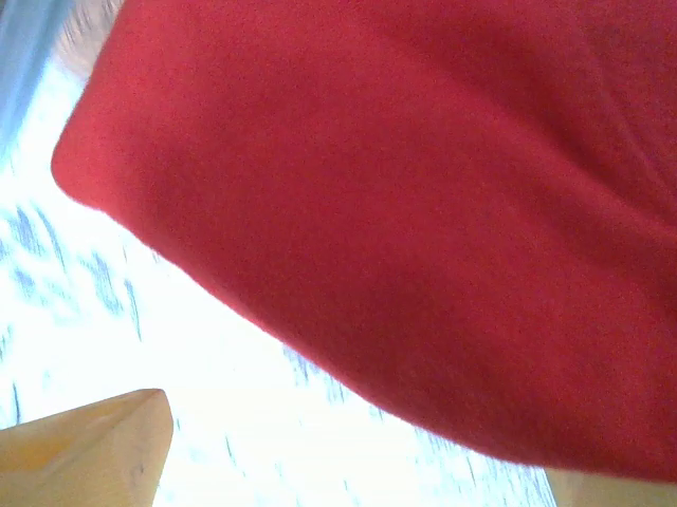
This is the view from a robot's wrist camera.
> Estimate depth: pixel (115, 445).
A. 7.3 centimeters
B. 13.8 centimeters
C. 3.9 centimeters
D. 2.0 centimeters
A
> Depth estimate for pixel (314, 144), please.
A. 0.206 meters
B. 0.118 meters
B
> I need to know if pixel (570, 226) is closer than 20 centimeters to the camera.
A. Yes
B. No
A
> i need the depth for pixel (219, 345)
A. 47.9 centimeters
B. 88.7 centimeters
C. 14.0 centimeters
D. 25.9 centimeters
C
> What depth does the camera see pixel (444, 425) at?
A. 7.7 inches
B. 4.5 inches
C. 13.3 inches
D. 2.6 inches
B
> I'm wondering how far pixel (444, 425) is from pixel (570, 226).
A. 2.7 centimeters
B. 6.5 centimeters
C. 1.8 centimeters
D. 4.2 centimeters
B
